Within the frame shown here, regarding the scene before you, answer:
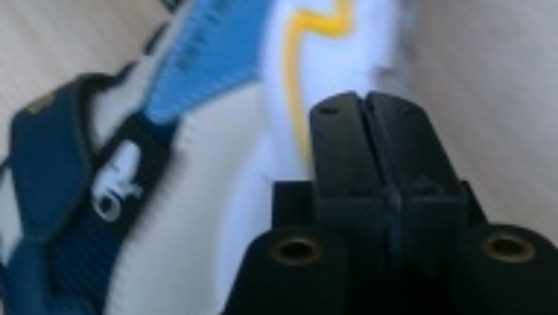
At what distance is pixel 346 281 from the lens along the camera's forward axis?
6.7cm

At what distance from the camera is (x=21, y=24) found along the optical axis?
0.227m

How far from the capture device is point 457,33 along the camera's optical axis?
21.1 cm

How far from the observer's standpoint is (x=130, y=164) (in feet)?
0.402

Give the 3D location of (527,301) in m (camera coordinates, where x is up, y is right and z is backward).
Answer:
(-0.014, 0.025, -0.064)

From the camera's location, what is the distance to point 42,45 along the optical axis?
226 millimetres

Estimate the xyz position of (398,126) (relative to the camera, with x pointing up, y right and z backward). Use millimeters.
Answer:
(5, 19, -97)

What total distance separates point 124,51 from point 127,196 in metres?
0.114

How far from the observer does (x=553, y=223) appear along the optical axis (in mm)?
206

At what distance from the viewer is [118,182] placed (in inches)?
4.82

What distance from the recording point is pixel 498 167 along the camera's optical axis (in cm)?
20.8

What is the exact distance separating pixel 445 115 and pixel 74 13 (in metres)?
0.135

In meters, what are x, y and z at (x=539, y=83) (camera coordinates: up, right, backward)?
(0.025, 0.087, -0.208)

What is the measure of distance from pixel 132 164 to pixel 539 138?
14.2 centimetres

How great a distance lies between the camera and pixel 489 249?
7.2 centimetres
